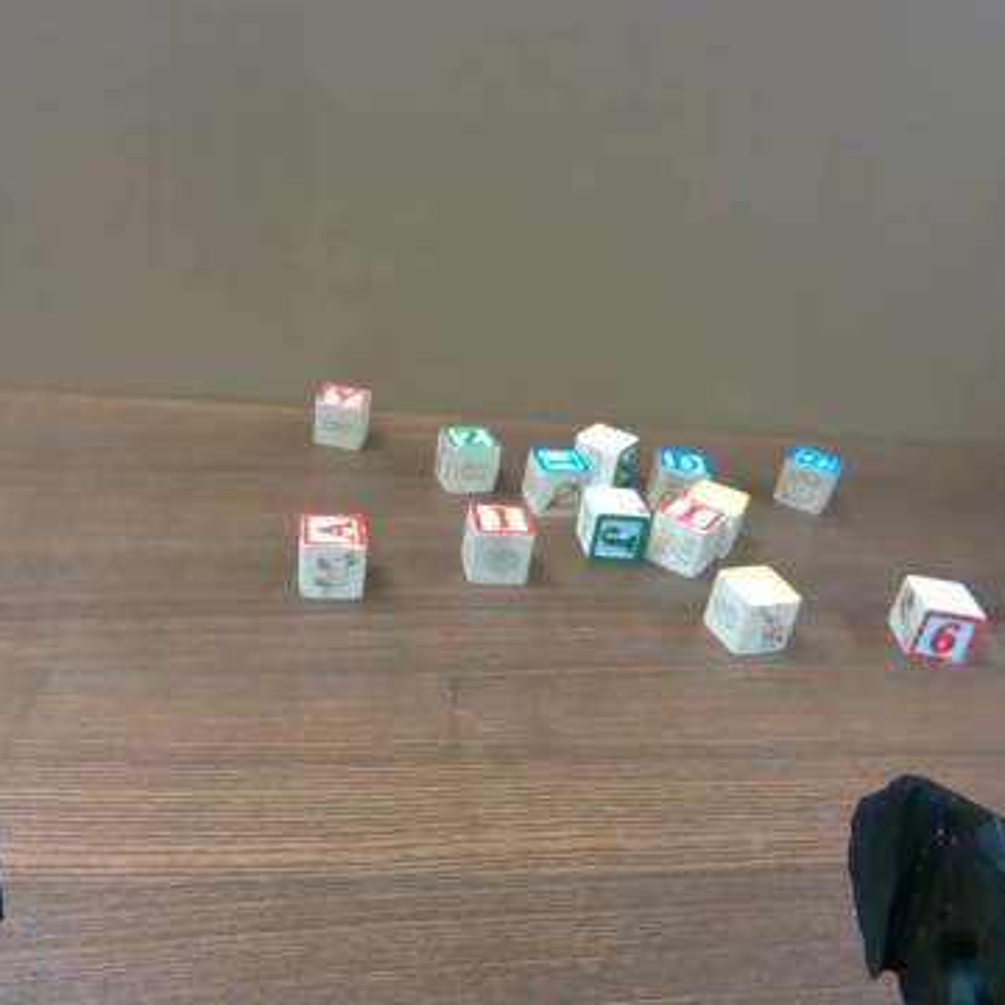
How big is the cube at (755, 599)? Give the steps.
Real size ≈ 4.4 cm
Edges: (737, 655), (766, 567)
Apparent size = √((766 − 737)² + (655 − 567)²) = 93 px
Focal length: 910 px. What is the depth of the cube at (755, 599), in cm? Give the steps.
Distance = focal length × real size ÷ apparent size = 910 × 4.4 ÷ 93 = 43.1 cm
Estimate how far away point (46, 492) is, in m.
0.479
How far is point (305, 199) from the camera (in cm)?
55.8
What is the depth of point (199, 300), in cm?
57.9
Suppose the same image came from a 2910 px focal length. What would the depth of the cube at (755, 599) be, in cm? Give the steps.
Distance = focal length × real size ÷ apparent size = 2910 × 4.4 ÷ 93 = 137.7 cm
